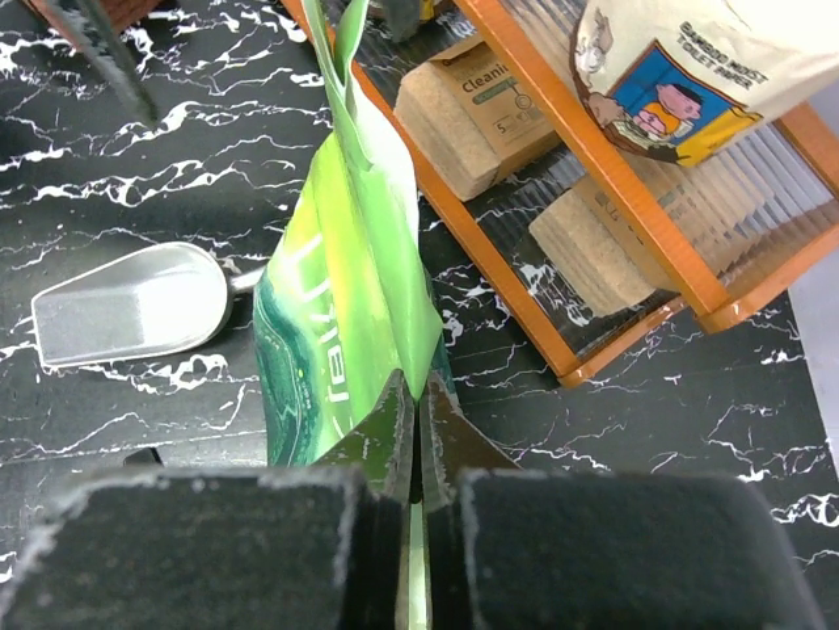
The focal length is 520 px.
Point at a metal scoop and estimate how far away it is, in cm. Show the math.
Pixel: (159, 301)
Endpoints: (141, 251), (158, 355)
Size in the image = √((158 − 141)² + (355 − 251)²) = 105 px
Actual size ≈ 7.9 cm
Distance = focal length × actual size / size in the image = 520 × 7.9 / 105 = 39.1 cm
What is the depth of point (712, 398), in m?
0.44
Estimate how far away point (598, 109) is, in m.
0.29
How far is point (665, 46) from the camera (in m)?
0.23
